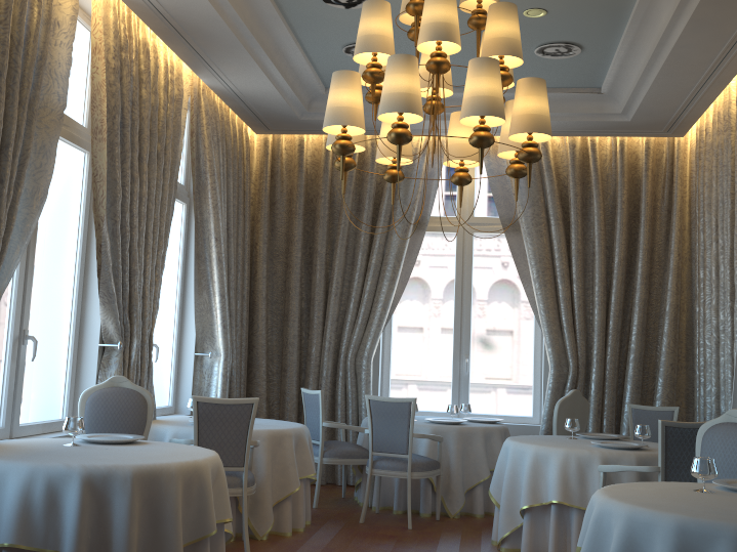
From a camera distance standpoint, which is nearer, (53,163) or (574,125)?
(53,163)

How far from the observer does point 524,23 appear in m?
7.68

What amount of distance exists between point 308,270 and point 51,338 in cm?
408

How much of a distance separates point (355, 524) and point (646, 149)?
17.7 ft

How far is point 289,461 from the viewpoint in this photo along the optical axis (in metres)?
7.36

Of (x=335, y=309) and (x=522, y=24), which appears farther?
(x=335, y=309)

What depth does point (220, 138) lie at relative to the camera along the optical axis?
9.44 meters

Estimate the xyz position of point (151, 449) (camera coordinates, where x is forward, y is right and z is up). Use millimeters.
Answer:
(5378, -1281, -1019)

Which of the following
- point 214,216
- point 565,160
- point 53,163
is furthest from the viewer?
point 565,160

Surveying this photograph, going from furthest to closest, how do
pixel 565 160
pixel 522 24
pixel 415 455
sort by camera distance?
pixel 565 160
pixel 415 455
pixel 522 24

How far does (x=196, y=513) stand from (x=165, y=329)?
492 cm

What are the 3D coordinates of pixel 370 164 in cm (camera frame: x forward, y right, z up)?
(1070, 2, 132)

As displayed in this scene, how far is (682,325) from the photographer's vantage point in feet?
33.6

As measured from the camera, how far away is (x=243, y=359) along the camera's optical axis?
408 inches

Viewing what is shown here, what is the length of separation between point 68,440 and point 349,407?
5.01 m

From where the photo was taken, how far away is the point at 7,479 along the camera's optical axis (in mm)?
4544

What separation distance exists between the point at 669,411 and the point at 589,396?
1370 mm

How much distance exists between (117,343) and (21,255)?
174 cm

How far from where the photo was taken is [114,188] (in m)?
7.02

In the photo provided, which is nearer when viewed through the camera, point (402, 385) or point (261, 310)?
point (261, 310)

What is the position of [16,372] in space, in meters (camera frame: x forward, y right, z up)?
(6.30, -2.44, -0.67)

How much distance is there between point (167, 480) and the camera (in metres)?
4.75

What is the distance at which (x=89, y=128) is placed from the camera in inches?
288
